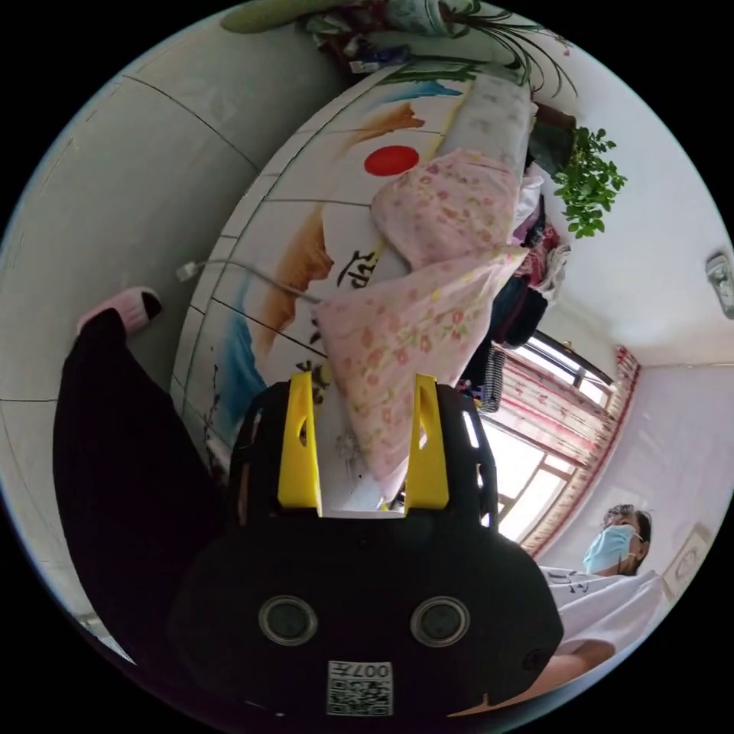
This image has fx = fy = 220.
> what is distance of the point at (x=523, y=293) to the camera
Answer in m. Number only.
0.700
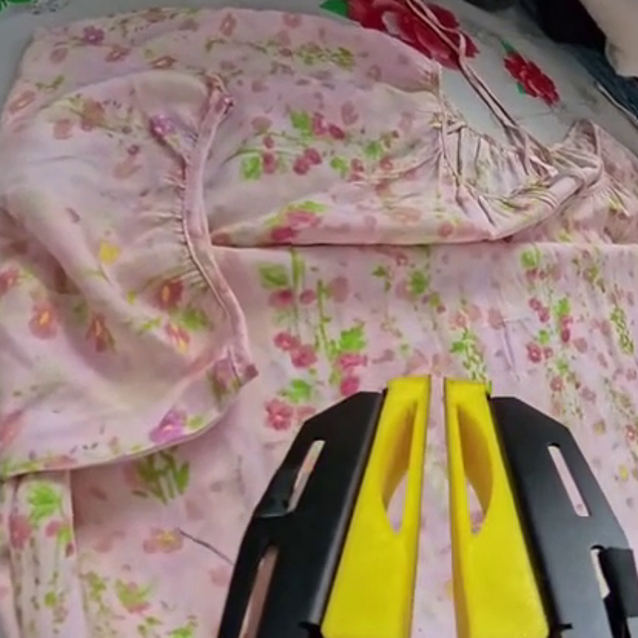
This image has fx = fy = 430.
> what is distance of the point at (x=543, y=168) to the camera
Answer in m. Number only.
0.324
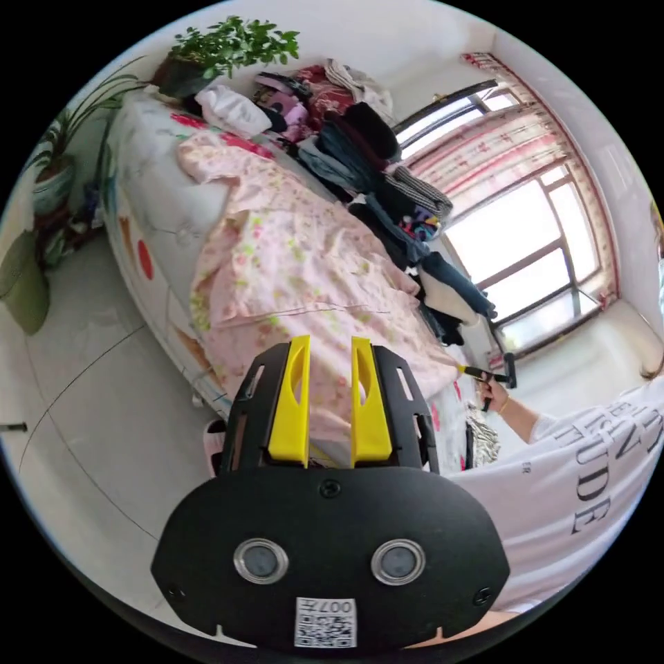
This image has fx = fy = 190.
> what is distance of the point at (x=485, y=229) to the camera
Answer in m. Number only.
1.374
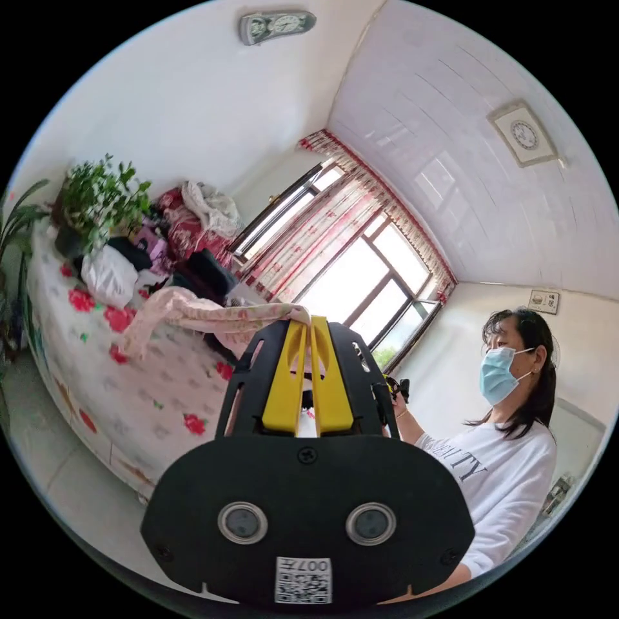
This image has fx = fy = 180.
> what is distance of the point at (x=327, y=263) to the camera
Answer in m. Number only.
2.019
